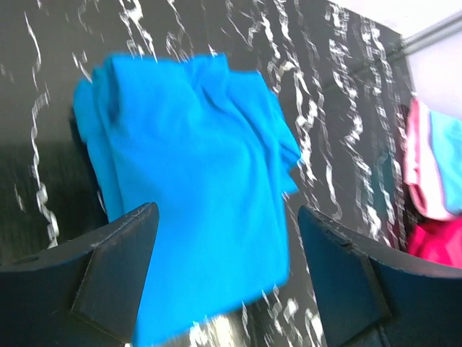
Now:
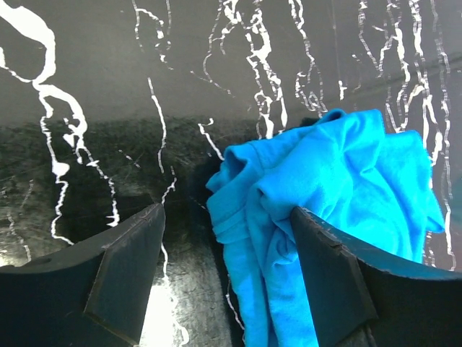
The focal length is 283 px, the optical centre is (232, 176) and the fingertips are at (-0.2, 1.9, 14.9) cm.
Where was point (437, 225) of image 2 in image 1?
[296, 157]
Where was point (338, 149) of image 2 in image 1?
[189, 76]
